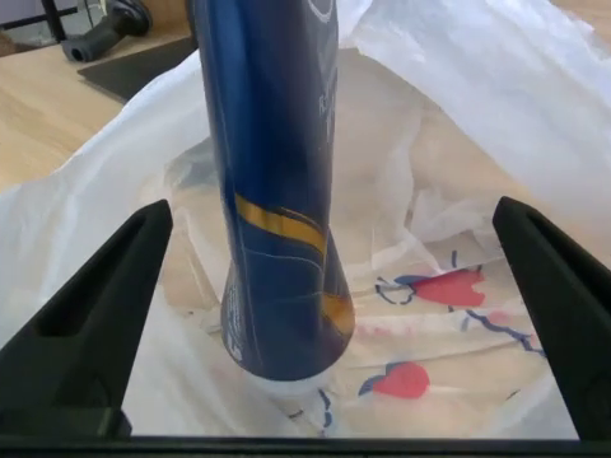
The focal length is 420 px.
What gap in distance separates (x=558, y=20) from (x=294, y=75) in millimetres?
165

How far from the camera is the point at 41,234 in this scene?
0.175m

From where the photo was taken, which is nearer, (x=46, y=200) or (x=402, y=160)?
(x=46, y=200)

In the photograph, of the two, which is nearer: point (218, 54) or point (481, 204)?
point (218, 54)

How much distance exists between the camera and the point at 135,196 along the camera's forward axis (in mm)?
225

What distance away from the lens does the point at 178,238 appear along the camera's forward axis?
0.848 feet

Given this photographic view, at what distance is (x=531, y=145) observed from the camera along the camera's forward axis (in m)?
0.210

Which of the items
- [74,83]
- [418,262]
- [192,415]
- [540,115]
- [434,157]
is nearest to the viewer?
[192,415]

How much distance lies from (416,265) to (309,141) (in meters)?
0.165

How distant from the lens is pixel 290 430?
17.3 centimetres

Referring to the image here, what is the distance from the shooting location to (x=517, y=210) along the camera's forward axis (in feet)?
0.370

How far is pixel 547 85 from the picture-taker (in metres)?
0.194

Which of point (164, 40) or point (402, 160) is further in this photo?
point (164, 40)

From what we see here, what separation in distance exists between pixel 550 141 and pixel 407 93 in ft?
0.367

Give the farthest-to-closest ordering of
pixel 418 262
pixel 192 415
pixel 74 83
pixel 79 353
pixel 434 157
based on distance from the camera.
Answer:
pixel 74 83 → pixel 434 157 → pixel 418 262 → pixel 192 415 → pixel 79 353

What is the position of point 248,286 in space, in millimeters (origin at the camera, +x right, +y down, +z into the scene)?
(-17, 17, 125)

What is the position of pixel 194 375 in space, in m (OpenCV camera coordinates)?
(-0.049, 0.064, 0.183)

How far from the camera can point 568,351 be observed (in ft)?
0.285

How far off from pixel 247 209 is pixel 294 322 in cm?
4.7

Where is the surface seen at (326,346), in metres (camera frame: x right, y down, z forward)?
(0.008, 0.043, 0.151)

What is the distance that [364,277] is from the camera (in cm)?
24.0

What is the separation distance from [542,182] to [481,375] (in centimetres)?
10.3

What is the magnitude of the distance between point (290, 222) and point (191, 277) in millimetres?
145
